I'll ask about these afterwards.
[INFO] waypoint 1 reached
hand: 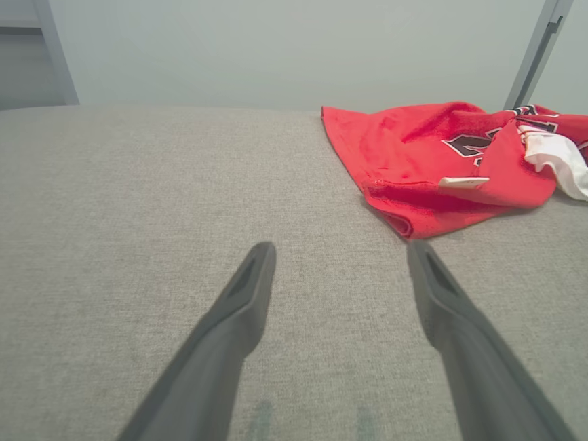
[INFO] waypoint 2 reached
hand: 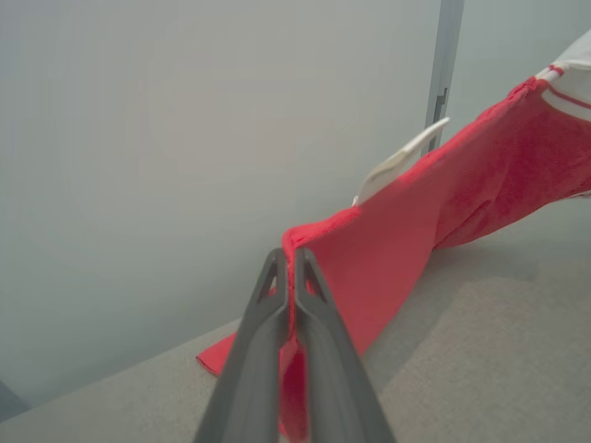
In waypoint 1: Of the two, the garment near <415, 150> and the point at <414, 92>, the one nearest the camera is the garment near <415, 150>.
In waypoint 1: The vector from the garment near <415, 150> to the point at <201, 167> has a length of two hundred five millimetres.
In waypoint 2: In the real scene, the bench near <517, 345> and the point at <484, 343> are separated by twenty-seven millimetres, point to point.
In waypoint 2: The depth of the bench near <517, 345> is two hundred sixty millimetres.
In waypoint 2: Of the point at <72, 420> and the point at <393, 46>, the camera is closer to the point at <72, 420>.
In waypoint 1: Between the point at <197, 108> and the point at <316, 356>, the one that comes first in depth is the point at <316, 356>.
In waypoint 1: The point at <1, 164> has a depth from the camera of three hundred millimetres.
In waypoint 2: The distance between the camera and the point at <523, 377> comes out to two hundred thirty-five millimetres.
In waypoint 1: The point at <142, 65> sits six hundred eighty-seven millimetres from the camera.
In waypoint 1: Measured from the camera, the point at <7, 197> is two hundred sixty-three millimetres away.
